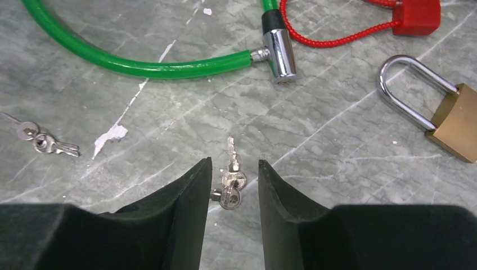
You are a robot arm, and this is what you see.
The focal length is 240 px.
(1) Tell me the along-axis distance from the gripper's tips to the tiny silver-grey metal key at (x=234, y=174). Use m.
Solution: 0.023m.
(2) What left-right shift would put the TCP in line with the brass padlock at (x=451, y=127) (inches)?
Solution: Right: 7.3in.
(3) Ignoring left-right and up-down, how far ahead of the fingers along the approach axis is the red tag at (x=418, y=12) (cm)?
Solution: 13.2cm.
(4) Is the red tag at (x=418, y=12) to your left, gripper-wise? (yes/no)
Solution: No.
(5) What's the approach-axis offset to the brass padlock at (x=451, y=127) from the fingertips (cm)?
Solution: 5.7cm.
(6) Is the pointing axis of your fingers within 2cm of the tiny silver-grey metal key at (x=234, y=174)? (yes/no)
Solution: No.
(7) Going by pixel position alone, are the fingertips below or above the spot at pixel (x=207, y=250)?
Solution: Above.
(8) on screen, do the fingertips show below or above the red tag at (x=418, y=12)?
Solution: Below.
